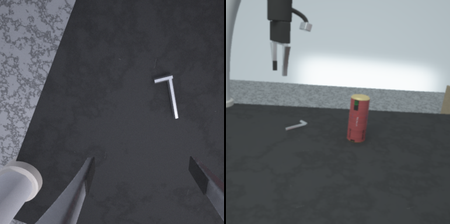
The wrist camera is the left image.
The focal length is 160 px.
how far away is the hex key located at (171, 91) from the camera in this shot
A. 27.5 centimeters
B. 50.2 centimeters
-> A
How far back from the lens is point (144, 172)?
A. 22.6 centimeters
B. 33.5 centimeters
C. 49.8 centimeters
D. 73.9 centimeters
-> B
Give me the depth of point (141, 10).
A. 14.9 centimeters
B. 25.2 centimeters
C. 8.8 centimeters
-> B
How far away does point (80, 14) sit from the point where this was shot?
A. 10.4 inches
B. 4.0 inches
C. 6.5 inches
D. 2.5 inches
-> A
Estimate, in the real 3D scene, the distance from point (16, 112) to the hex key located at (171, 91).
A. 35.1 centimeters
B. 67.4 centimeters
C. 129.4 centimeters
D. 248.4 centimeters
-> C
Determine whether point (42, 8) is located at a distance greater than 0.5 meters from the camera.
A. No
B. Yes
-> B
